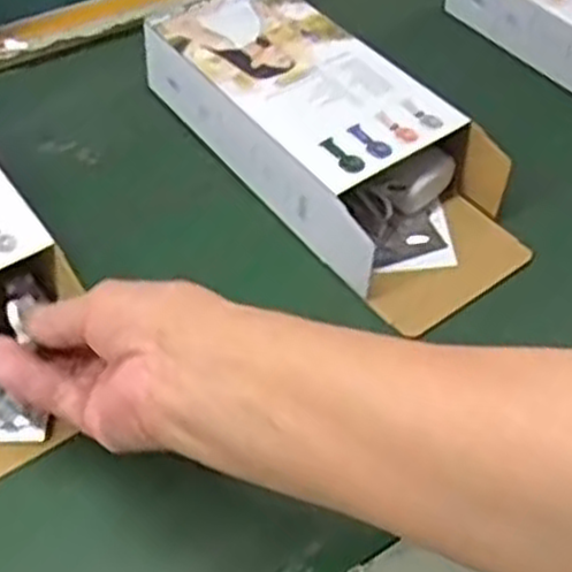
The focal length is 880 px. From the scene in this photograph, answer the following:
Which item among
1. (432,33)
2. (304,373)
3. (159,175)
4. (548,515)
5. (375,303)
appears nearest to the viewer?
(548,515)

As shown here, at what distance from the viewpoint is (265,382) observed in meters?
0.304

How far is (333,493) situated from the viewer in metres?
0.297

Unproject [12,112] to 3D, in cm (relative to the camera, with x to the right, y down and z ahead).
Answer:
(-17.2, -11.0, 55.7)

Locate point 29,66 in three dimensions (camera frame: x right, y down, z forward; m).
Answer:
(-0.171, -0.147, 0.586)

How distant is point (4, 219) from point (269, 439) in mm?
198

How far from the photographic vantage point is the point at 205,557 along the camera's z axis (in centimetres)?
40.2

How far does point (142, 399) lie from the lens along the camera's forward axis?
0.326 m

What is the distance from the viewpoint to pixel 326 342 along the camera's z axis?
0.980ft

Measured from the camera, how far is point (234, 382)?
0.308m

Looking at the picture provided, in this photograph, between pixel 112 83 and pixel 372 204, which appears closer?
pixel 372 204

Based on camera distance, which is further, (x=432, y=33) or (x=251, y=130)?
(x=432, y=33)

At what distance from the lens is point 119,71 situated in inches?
22.67

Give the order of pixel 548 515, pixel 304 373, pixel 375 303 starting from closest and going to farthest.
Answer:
pixel 548 515 → pixel 304 373 → pixel 375 303

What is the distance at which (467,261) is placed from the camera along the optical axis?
0.474 m

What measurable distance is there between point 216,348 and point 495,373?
9.8 cm

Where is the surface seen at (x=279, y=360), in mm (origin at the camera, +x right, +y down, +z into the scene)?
(-2, 25, 304)

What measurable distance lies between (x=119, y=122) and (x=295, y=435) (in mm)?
313

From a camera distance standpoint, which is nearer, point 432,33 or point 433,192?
point 433,192

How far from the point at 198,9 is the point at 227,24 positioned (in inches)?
0.98

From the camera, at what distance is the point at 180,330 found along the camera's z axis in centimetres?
32.4

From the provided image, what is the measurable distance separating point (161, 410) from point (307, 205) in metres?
0.176
